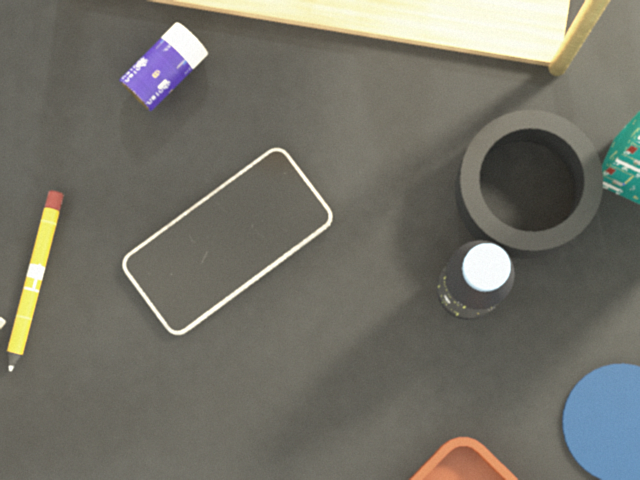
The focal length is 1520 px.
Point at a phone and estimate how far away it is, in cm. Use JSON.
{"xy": [227, 241], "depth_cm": 113.3}
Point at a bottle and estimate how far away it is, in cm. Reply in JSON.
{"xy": [475, 280], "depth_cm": 99.8}
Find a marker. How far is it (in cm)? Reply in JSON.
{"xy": [34, 277], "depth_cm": 112.7}
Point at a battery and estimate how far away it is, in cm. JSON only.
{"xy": [163, 66], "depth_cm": 112.7}
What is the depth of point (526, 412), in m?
1.123
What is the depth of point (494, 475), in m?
1.114
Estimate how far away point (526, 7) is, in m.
1.154
